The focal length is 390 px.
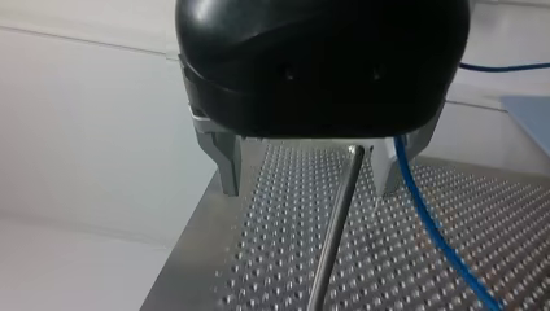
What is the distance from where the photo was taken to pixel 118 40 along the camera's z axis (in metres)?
1.18

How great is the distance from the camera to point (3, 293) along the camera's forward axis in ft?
3.74

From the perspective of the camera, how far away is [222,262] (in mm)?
369

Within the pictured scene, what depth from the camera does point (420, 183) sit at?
627mm

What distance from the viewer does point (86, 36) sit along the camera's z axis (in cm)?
116.7

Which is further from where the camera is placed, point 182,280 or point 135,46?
point 135,46

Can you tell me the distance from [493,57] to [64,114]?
141.8cm

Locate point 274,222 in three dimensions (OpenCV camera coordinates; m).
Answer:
(-0.006, 0.062, 0.450)

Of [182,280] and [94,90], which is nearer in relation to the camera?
[182,280]

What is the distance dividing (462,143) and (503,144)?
122 mm

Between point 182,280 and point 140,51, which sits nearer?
point 182,280

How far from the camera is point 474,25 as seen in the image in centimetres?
129.5

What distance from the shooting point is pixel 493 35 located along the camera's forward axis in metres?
1.30

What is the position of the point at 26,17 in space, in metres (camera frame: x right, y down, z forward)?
(-0.836, -0.498, 1.300)

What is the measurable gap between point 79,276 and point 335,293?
115.0 cm

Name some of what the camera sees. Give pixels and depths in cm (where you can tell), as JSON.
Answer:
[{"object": "blue cable", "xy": [431, 227]}, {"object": "upright post", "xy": [334, 227], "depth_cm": 27.3}]

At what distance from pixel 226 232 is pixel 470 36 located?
4.049ft

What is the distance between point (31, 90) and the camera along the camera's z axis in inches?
48.59
